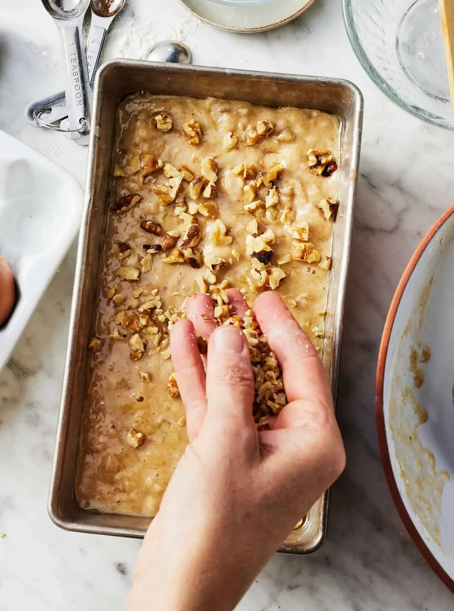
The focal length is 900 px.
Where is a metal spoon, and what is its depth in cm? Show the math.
Pixel: (152, 55)
Edge pixels: (26, 116), (181, 43)
Size in the image = √((181 - 26)² + (116 - 43)²) = 171 px
Physical size ≈ 9.7 cm
Depth = focal length · physical size / size in the image = 900 · 9.7 / 171 = 51.1 cm
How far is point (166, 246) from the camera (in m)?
0.467
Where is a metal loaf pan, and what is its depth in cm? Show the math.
Pixel: (93, 243)
Edge pixels: (100, 532), (247, 74)
Size in the image = √((247 - 100)² + (532 - 74)²) = 481 px
Physical size ≈ 24.6 cm
Depth = focal length · physical size / size in the image = 900 · 24.6 / 481 = 46.0 cm
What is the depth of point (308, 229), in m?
0.466
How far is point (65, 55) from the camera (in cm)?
50.1
